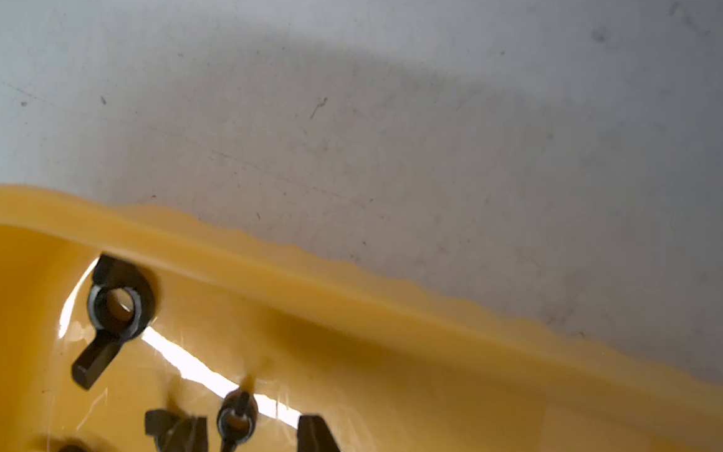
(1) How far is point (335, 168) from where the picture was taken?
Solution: I'd estimate 12.0 cm.
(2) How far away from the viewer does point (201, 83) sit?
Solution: That's 11.2 cm.
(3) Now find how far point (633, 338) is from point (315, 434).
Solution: Around 9.2 cm, point to point.
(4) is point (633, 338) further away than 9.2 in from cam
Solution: No
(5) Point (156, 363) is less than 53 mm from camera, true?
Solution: No
